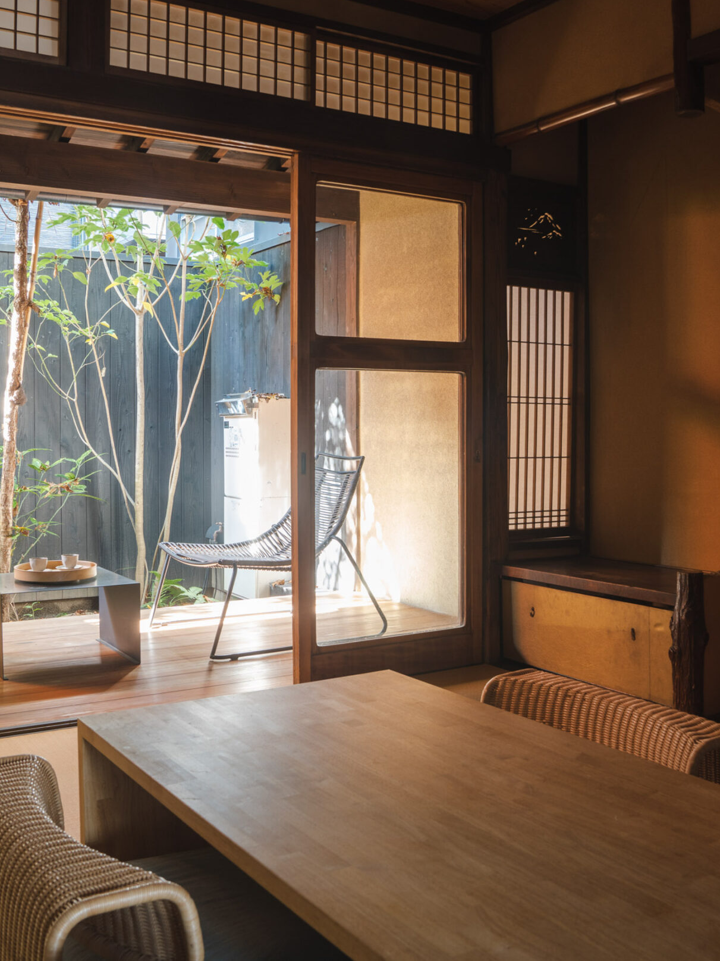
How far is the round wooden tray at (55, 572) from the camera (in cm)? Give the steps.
Edges: (13, 572), (97, 570)
Real span ≈ 39.6 cm
Apparent span = √((97 - 13)² + (572 - 570)²) = 84 px
Focal length ≈ 1000 px
Distance = focal length × real span / apparent span = 1000 × 39.6 / 84 = 471.4 cm
